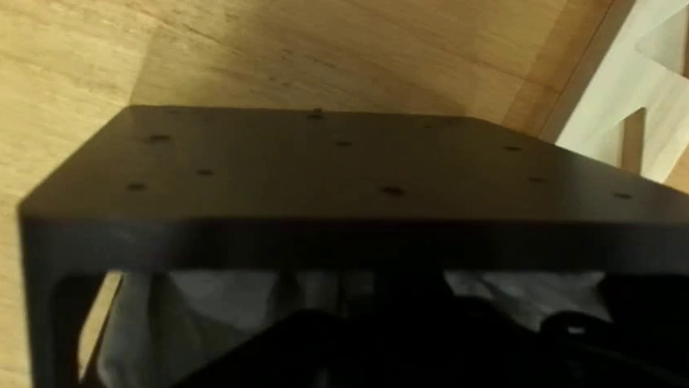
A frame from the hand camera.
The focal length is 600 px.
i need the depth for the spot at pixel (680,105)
I'd estimate 24.7cm.
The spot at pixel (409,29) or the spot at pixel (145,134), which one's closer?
Closer: the spot at pixel (145,134)
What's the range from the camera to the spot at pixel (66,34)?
It's 20.7cm away.
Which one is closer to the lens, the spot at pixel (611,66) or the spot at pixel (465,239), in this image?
The nearer one is the spot at pixel (465,239).
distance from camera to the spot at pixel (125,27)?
I'd say 21.0cm.
